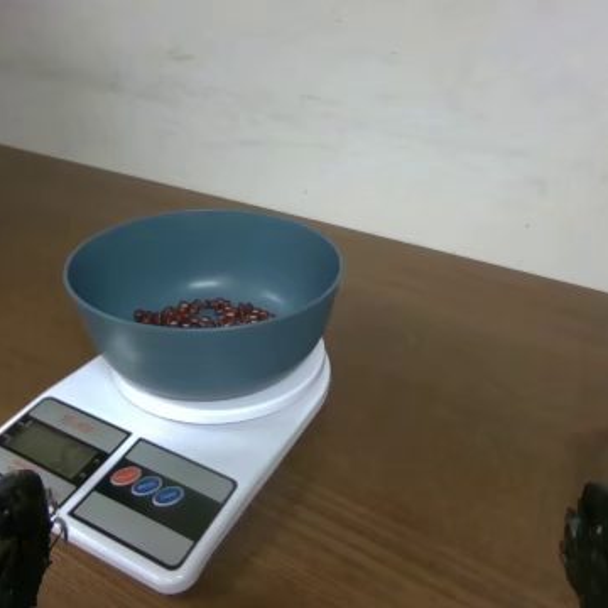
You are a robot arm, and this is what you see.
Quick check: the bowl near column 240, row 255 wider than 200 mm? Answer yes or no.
No

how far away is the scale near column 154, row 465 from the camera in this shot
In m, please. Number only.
0.300

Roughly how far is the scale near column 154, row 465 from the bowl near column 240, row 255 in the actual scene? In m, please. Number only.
0.173

